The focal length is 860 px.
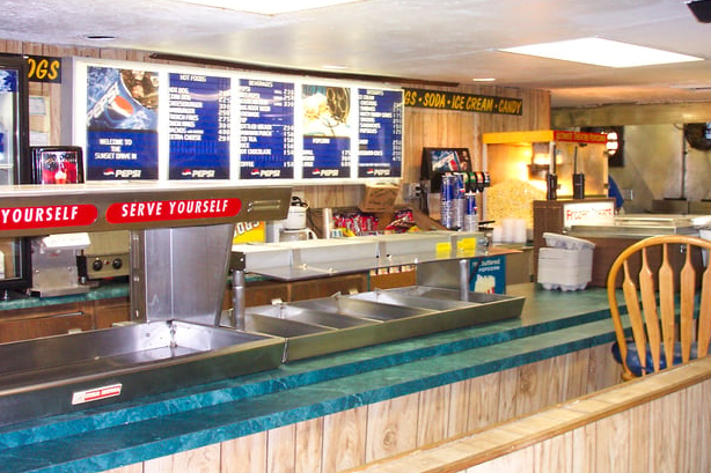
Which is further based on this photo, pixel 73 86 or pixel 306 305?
pixel 73 86

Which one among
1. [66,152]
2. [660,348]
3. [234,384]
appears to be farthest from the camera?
[66,152]

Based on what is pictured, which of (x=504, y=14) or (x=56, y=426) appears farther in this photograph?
(x=504, y=14)

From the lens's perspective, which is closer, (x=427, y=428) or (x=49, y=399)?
(x=49, y=399)

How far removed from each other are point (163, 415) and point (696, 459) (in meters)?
1.77

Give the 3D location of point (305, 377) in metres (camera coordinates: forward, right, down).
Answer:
(3.35, -0.19, 0.55)

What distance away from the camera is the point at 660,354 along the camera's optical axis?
4376 millimetres

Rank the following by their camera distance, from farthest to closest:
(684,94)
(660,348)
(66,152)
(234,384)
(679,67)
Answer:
(684,94) → (679,67) → (66,152) → (660,348) → (234,384)

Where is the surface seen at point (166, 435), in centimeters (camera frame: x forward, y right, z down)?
(277, -60, 63)

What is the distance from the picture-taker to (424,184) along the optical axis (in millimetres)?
7892

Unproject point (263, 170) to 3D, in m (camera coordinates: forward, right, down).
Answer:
(6.73, -0.72, -0.52)

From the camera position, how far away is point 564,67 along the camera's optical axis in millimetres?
7072

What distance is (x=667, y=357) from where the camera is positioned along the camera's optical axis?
13.3ft

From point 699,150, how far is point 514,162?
16.2 ft

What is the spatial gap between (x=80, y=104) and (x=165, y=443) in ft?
11.4

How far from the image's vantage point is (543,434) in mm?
2045

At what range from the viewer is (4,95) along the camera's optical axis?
5299 millimetres

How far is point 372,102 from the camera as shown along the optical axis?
7.48m

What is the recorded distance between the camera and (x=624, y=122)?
1093 centimetres

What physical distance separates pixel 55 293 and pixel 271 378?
2.55m

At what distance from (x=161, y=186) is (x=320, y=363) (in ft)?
3.20

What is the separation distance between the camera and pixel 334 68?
703cm

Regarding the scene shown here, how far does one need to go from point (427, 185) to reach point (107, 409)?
5.34m
